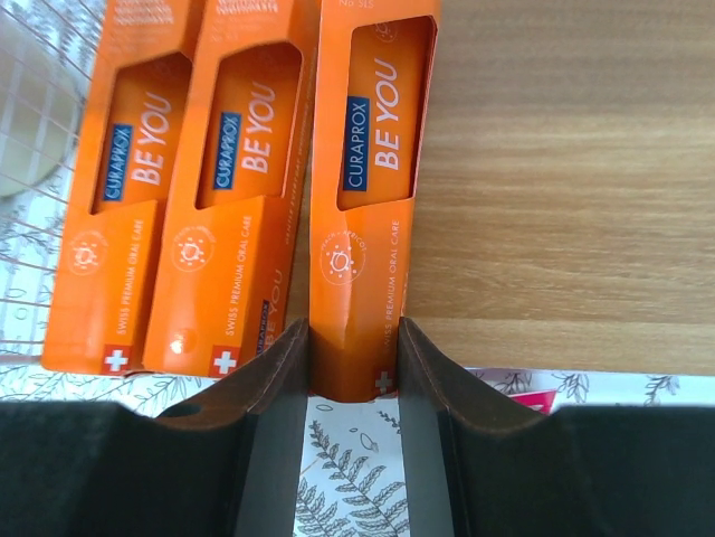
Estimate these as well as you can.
Farther one, the point at (37, 74) or the point at (209, 25)?
point at (37, 74)
Farther one, the point at (276, 20) or the point at (327, 22)?
point at (276, 20)
Farther one, the point at (549, 341) or the point at (466, 408)?
point at (549, 341)
How far from the camera would you say the point at (167, 341) is (m)? Number only.
0.146
Find the distance between the point at (327, 22) and the point at (37, 74). Give it in m. Number only.
0.145
